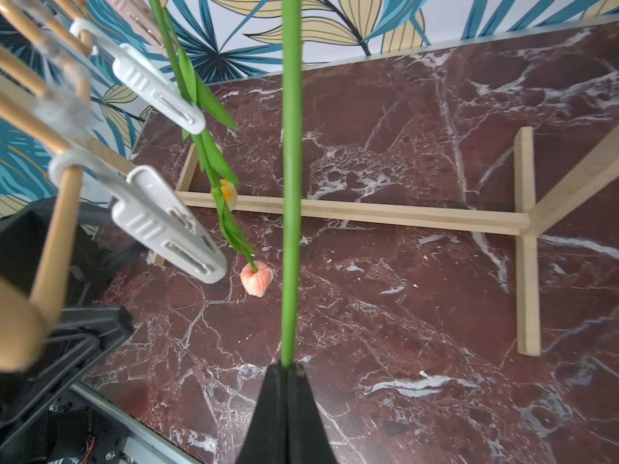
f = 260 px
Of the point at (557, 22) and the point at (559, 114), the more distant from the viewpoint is the point at (557, 22).
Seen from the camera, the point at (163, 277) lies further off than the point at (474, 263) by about 14.1 cm.
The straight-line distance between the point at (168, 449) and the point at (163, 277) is 27.1 cm.
